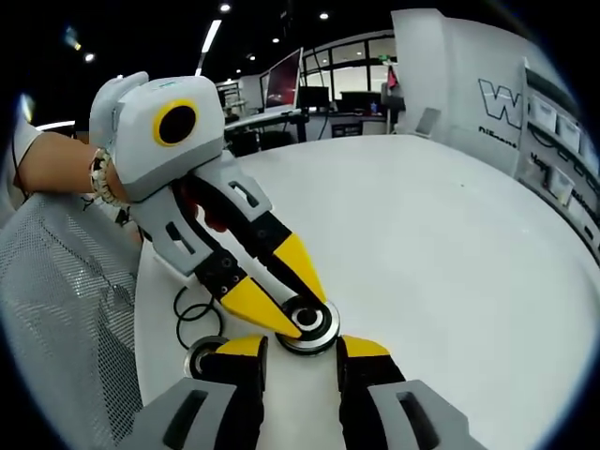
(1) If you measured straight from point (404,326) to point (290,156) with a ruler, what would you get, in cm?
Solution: 46.6
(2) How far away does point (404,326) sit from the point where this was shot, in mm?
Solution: 124
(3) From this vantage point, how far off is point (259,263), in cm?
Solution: 18.6
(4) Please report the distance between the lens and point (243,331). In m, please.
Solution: 0.131
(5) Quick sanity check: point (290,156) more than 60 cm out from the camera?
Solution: No.
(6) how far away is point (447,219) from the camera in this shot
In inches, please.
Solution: 9.0
